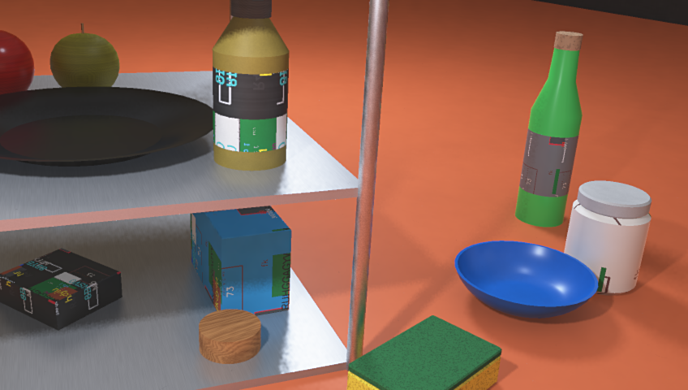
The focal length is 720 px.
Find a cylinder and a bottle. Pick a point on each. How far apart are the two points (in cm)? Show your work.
Cylinder: at (230, 336), depth ≈ 57.4 cm
Bottle: at (552, 139), depth ≈ 84.7 cm
Gap in the image plane ≈ 38.0 cm
Depth gap = 84.7 - 57.4 = 27.3 cm
Distance = sqrt(gap in the image plane^2 + depth gap^2) = sqrt(38.0^2 + 27.3^2) = 46.8 cm
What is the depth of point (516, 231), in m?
0.869
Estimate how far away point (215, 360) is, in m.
0.574
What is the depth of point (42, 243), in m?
0.754
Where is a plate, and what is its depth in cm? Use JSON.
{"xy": [96, 124], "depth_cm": 62.7}
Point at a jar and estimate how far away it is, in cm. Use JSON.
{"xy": [609, 233], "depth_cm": 70.2}
